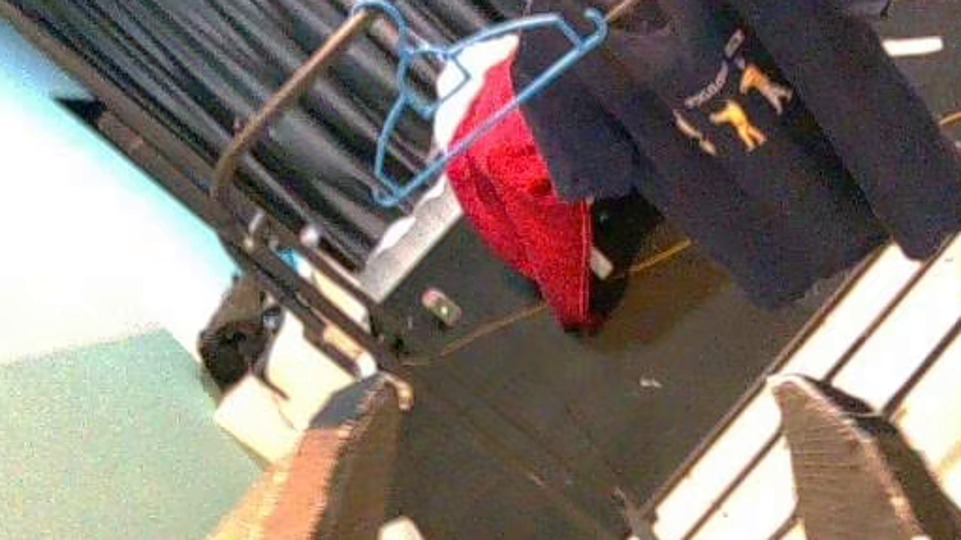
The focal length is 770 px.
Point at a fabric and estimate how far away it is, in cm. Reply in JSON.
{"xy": [745, 100], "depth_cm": 74.5}
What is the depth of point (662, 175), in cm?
80.8
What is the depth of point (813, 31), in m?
0.691
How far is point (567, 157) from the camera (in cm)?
82.5
